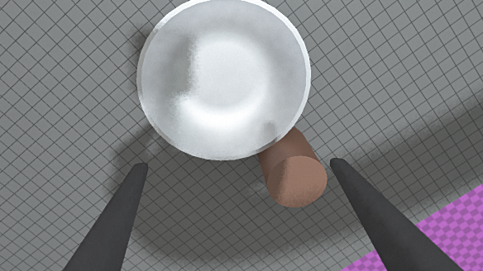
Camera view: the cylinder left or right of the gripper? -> Right
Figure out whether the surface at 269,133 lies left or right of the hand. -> Right
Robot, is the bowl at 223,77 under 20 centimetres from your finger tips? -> Yes
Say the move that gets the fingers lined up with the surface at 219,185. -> 0.4 centimetres to the left, then 8.6 centimetres down
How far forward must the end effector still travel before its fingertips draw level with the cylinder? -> Roughly 6.8 centimetres
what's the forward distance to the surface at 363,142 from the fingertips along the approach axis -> Roughly 11.6 centimetres
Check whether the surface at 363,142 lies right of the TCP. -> Yes
